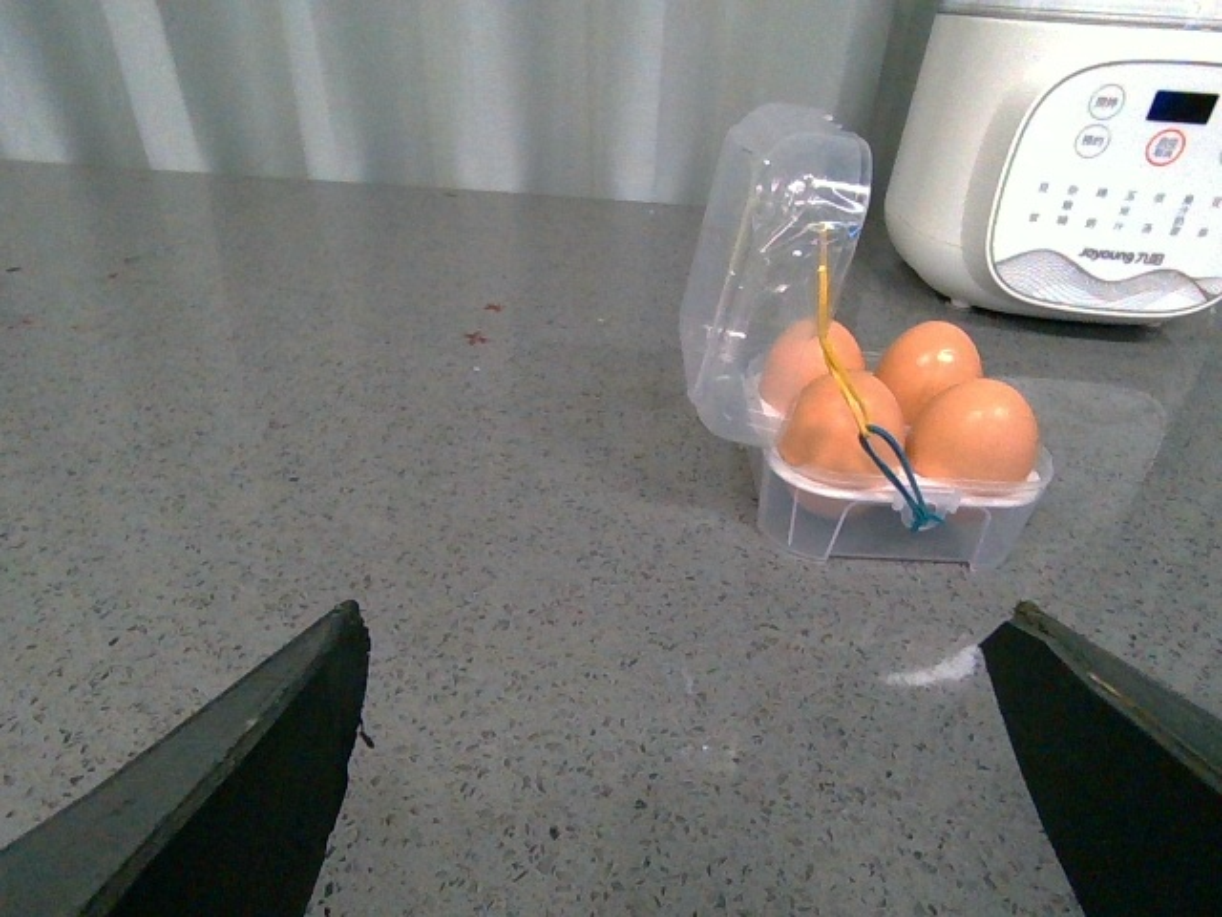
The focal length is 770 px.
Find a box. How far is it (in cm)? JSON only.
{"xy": [841, 528], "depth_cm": 26.2}
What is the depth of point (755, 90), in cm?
66.6
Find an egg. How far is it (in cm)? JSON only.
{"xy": [974, 430], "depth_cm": 24.9}
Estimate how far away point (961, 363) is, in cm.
29.0
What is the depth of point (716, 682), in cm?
22.0
